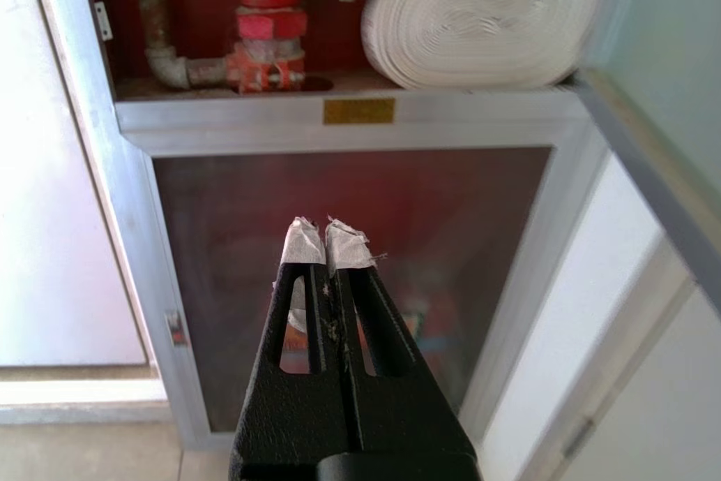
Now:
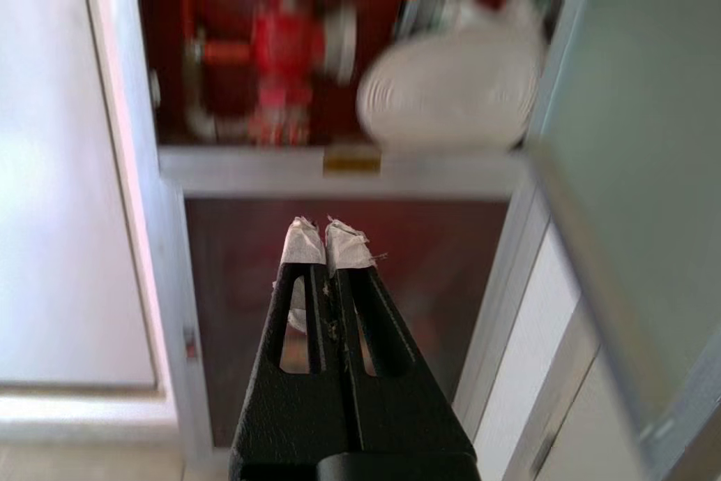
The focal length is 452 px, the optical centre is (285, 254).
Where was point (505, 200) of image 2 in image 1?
[546, 145]
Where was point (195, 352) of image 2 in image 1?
[183, 338]
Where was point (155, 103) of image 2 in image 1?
[104, 42]
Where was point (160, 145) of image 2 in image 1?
[117, 97]
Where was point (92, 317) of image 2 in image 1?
[69, 296]
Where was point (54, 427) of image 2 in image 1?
[43, 410]
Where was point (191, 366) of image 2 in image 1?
[179, 351]
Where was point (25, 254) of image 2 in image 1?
out of view
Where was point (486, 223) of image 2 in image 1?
[522, 172]
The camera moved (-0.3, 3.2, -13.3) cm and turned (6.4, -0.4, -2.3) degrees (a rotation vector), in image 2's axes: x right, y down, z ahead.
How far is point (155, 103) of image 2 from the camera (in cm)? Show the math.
Same point in image 1: (104, 42)
Lens distortion: small
Without the rotation = (104, 42) rotated by (-6.4, 0.4, 2.3) degrees = (123, 95)
Disparity in x = 123 - 155 = -32 px
Pixels from centre = 123 - 285 = -162 px
Depth = (focal length * move right - pixels from centre * move ahead) / disparity = (452 * (-0.3) - (-162) * (-13.3)) / (-32) = (-135.6 - 2154.6) / (-32) = -2290.2 / (-32) = 71.6 cm
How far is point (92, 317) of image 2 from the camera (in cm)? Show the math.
Same point in image 1: (69, 296)
Lens distortion: small
Without the rotation = (69, 296) rotated by (-6.4, 0.4, 2.3) degrees = (67, 339)
Disparity in x = 67 - 92 = -25 px
Pixels from centre = 67 - 285 = -218 px
Depth = (focal length * move right - pixels from centre * move ahead) / disparity = (452 * (-0.3) - (-218) * (-13.3)) / (-25) = (-135.6 - 2899.4) / (-25) = -3035 / (-25) = 121.4 cm
